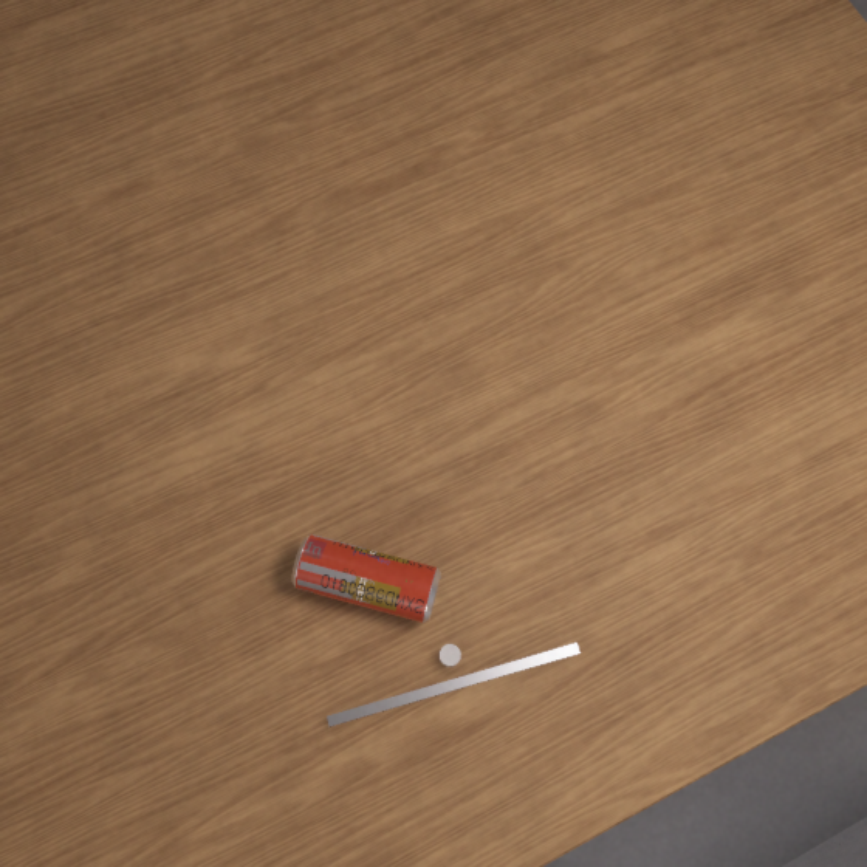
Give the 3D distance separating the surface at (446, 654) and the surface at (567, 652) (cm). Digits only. 11
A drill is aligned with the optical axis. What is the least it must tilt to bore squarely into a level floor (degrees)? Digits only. 18
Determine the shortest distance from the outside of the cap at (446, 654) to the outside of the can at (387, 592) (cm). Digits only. 3
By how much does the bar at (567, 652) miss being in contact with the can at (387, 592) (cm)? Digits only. 6
